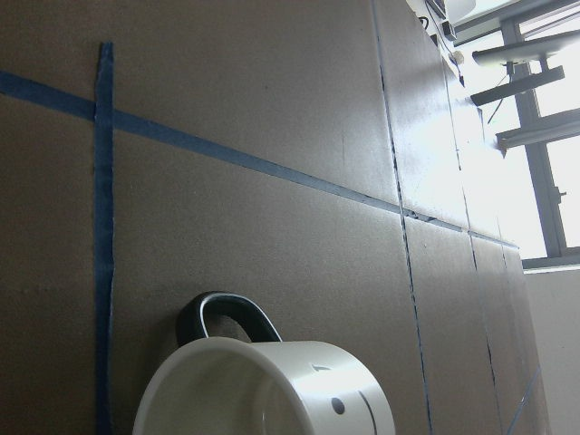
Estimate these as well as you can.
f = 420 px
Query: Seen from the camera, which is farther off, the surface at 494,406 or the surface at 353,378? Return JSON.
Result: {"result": "surface at 494,406"}
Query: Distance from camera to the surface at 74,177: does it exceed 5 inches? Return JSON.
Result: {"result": true}
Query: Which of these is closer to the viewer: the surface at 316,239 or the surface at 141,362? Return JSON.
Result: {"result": "surface at 141,362"}
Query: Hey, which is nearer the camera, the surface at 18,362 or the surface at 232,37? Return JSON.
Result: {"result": "surface at 18,362"}
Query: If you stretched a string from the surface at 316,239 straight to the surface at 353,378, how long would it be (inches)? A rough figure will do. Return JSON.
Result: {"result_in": 6}
